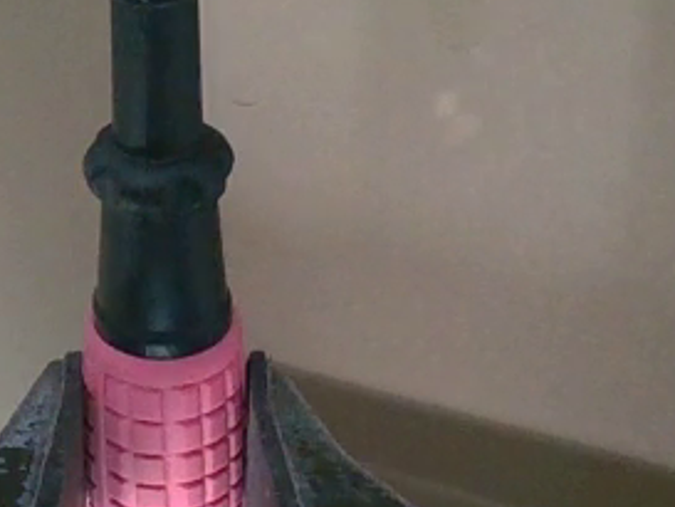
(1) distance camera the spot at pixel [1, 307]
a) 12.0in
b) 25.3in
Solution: a
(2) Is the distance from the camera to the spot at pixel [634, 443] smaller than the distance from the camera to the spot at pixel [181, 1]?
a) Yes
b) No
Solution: b
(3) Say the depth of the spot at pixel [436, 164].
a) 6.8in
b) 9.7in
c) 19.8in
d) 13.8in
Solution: d
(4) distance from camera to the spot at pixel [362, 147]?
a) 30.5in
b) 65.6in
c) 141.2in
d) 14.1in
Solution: d
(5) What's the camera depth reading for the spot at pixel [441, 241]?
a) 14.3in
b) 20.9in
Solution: a
